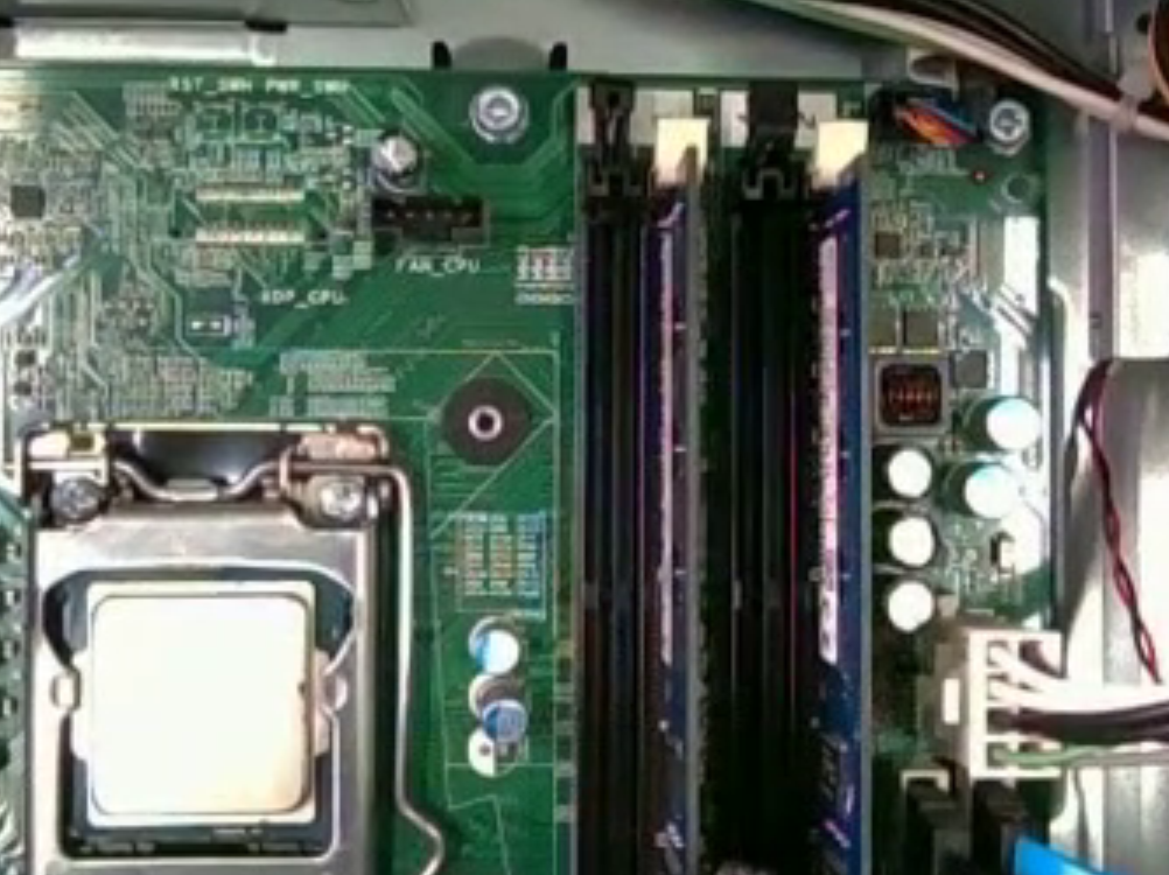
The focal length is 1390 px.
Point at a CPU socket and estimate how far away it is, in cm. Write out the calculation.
Location: (215, 638)
Edges: (28, 690), (385, 687)
Size in pixels = sqrt((385 - 28)^2 + (690 - 687)^2) = 357 px
Real size: about 4.7 cm
Depth = focal length * real size / size in pixels = 1390 * 4.7 / 357 = 18.3 cm
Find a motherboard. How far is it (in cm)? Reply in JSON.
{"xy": [124, 649], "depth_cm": 18.5}
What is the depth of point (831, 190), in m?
0.18
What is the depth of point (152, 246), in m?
0.19
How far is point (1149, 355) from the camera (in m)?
0.20
